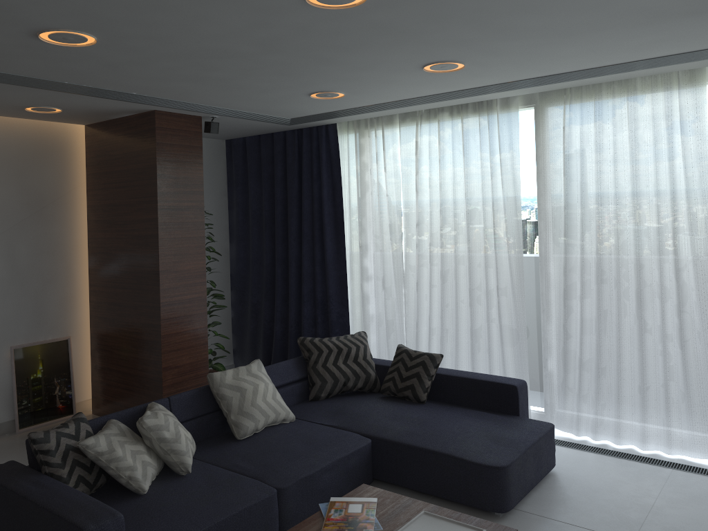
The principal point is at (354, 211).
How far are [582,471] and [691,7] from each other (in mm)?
2819

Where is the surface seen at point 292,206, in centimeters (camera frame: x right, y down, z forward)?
(-61, -5, 607)

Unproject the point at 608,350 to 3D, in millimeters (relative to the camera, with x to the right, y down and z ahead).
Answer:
(1809, 993, 4335)

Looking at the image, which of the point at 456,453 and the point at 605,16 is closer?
the point at 605,16

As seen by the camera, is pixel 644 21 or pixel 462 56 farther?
pixel 462 56

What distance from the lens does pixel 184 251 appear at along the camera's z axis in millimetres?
4958

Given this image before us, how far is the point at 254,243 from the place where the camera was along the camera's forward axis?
6426 millimetres

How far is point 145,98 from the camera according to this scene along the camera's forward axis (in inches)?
170

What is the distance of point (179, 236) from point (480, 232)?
2.45m

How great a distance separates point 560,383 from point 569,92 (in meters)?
2.15

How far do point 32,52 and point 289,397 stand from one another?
2.80 metres

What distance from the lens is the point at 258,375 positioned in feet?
13.3

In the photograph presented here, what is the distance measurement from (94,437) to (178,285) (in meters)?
1.94

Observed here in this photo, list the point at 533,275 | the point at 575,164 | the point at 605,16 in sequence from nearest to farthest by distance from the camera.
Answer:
the point at 605,16 < the point at 575,164 < the point at 533,275

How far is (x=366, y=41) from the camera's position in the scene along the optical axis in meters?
3.09

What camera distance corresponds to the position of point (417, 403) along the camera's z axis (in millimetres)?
4334

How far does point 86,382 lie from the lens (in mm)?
5475

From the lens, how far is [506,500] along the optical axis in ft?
10.9

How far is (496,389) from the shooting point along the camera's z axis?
4197 millimetres

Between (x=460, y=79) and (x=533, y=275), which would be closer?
(x=460, y=79)

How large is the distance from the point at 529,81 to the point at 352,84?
1.21 m

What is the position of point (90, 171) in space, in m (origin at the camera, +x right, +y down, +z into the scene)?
(-2.31, -0.34, 5.35)

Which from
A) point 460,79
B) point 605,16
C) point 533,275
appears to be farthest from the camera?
point 533,275
